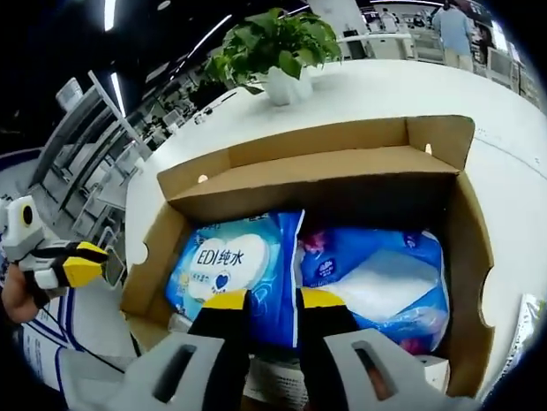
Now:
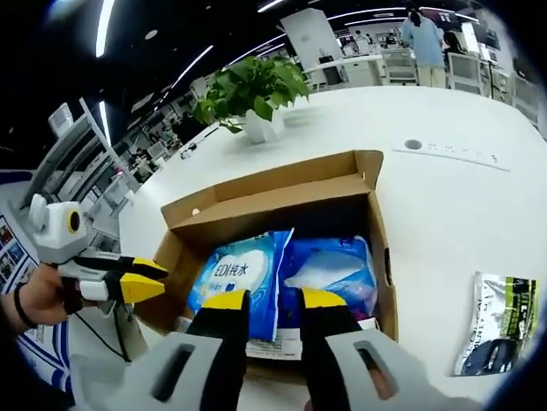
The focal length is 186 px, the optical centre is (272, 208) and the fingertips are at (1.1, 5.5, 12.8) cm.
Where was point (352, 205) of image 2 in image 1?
[422, 187]
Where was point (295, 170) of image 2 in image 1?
[332, 132]
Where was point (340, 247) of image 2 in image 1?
[405, 246]
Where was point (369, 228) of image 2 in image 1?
[449, 224]
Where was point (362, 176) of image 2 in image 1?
[424, 149]
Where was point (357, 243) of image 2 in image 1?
[430, 244]
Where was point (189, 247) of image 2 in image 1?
[190, 225]
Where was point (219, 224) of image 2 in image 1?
[228, 198]
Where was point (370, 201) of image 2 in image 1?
[462, 186]
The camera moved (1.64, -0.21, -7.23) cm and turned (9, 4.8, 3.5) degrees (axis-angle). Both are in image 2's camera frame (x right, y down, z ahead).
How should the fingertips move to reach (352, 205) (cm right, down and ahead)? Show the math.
Same point in image 1: (422, 187)
Lens distortion: too large to triangulate
Depth by eye: about 16.5 cm
Right of the camera: about 7.6 cm
Down from the camera: about -0.3 cm
From the fingertips = (right, down, depth) - fingertips = (7.6, -0.3, 16.5) - (1.1, 5.5, 12.8) = (6.5, -5.8, 3.7) cm
Would the fingertips close on that exact spot? no
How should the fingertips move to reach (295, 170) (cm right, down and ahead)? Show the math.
Same point in image 1: (332, 132)
Lens distortion: too large to triangulate
Depth by eye: about 32.5 cm
Right of the camera: about 4.2 cm
Down from the camera: about -6.8 cm
From the fingertips = (right, down, depth) - fingertips = (4.2, -6.8, 32.5) - (1.1, 5.5, 12.8) = (3.1, -12.3, 19.7) cm
Would the fingertips close on that exact spot? no
